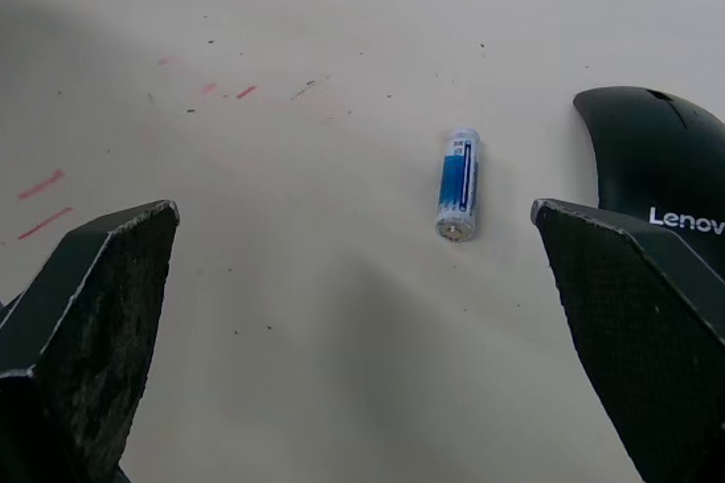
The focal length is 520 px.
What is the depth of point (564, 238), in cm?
9.1
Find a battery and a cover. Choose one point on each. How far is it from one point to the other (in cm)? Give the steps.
Battery: pixel (458, 184), depth ≈ 18.6 cm
Cover: pixel (658, 163), depth ≈ 17.9 cm
Offset in the image plane ≈ 6.9 cm
Depth offset = 18.6 - 17.9 = 0.7 cm
Total distance = √(offset in the image plane² + depth offset²) = √(6.9² + 0.7²) = 6.9 cm
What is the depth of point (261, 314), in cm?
16.5
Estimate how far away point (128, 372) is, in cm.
7.5
